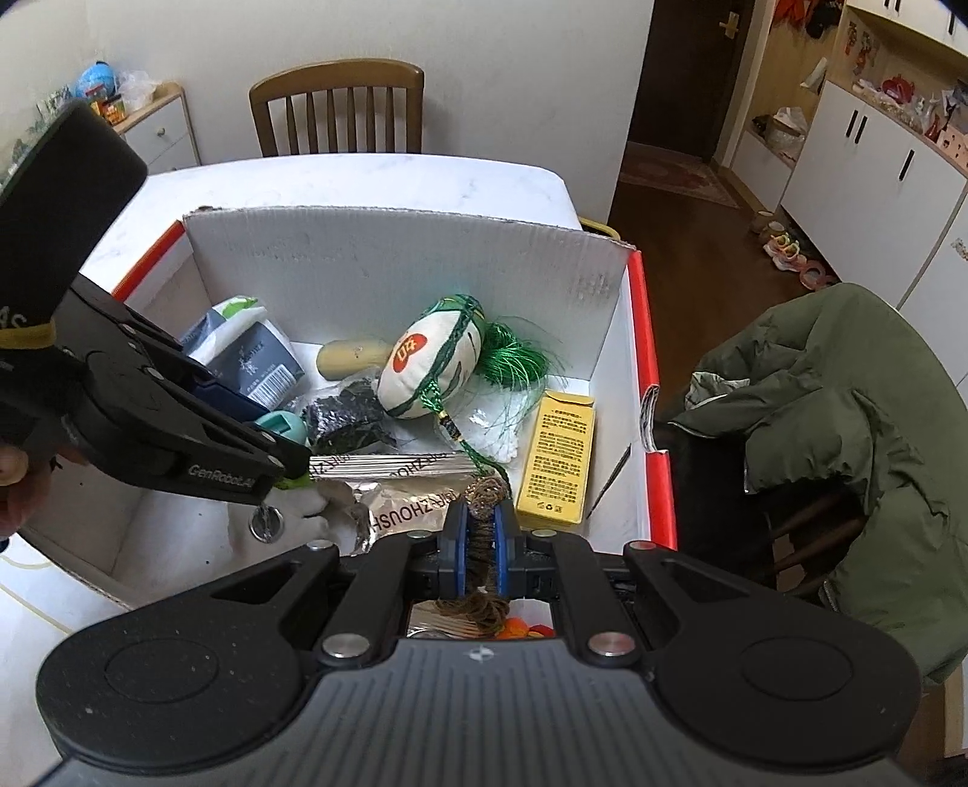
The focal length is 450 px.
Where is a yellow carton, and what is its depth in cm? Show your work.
Position in the image: (559, 454)
Edges: (527, 458), (589, 466)
Size in pixels = sqrt((589 - 527)^2 + (466 - 458)^2) = 63 px
Real size ≈ 3.1 cm
Depth = focal length * real size / size in pixels = 450 * 3.1 / 63 = 22.1 cm
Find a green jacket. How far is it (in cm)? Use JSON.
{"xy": [848, 395], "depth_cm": 39.5}
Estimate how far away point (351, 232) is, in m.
0.230
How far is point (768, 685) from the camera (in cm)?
4.1
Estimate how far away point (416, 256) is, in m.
0.238
